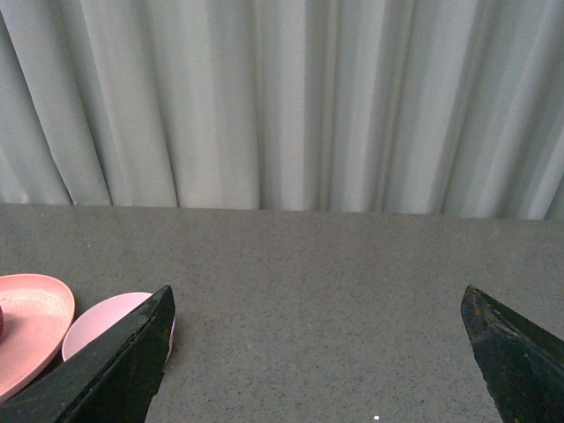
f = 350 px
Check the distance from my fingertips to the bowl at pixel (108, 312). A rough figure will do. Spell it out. forty-one centimetres
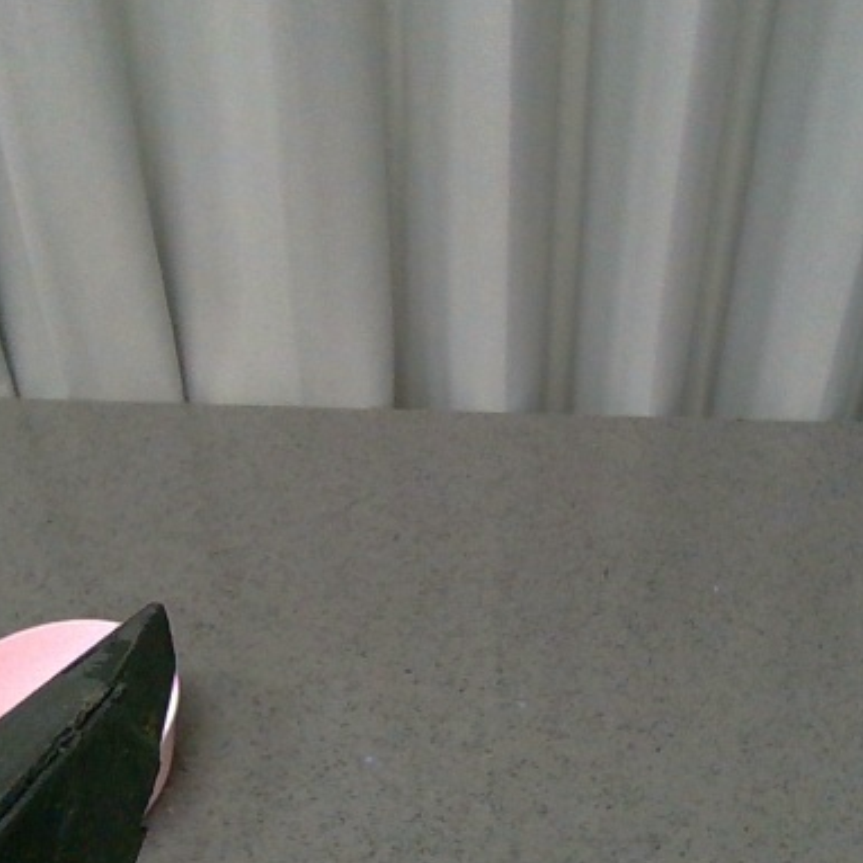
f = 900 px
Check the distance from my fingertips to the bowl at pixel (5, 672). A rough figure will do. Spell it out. forty-one centimetres
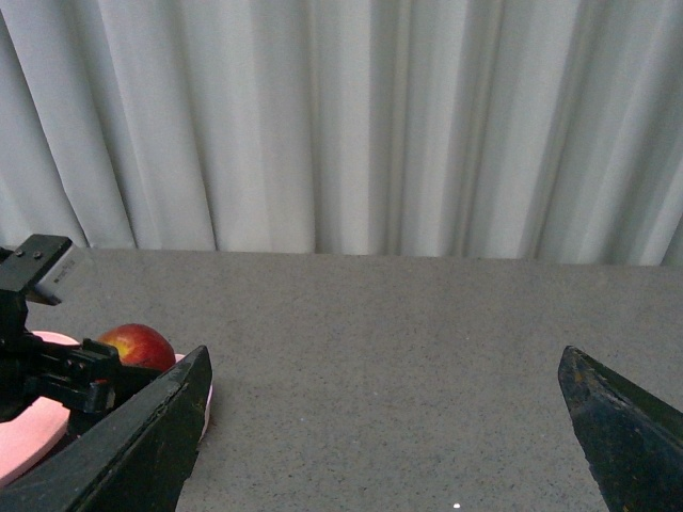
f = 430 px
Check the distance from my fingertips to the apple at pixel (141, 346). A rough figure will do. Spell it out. thirty-two centimetres
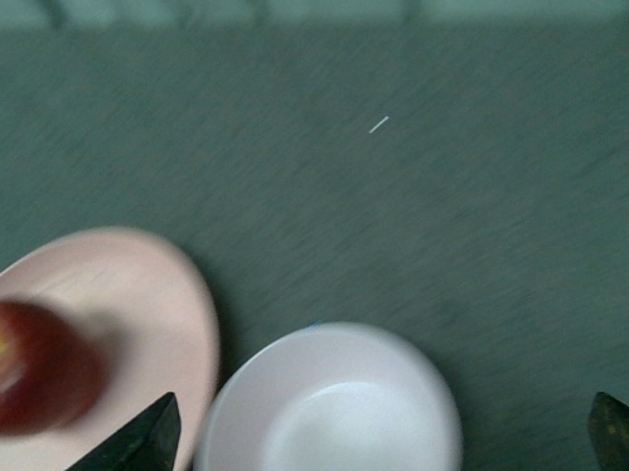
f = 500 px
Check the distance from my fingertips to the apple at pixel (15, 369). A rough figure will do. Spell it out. twenty-four centimetres
